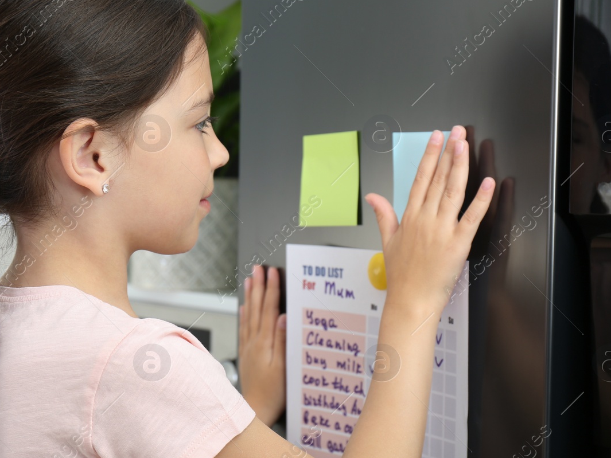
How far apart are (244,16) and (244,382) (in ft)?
1.56

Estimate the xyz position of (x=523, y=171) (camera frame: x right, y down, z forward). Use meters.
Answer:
(0.18, -0.05, 0.56)

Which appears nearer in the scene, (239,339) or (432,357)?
(432,357)

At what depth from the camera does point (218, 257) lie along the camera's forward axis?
4.05ft

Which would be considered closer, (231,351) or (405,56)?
(405,56)

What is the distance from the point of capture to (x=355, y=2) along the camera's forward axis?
0.69 metres

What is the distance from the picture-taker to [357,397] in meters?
0.71

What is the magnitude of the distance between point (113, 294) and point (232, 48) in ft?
2.32

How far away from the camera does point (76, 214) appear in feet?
2.01

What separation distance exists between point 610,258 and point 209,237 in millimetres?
787

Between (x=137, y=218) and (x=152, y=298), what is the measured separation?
0.64m

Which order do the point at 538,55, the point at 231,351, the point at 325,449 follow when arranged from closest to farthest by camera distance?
1. the point at 538,55
2. the point at 325,449
3. the point at 231,351

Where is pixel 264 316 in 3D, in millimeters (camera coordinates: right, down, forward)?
(-52, 110, 825)

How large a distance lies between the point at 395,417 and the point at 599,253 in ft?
0.74

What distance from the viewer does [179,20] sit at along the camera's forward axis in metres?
0.65

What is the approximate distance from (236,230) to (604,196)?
2.62 feet

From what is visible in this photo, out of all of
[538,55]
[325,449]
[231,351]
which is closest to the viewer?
[538,55]

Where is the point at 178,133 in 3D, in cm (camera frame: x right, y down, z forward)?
(-12, -9, 62)

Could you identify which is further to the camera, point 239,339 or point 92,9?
point 239,339

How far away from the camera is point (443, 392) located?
0.64 metres

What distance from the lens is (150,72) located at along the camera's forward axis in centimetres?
61

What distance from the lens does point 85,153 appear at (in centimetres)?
60

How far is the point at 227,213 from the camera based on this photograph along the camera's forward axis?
4.03 ft
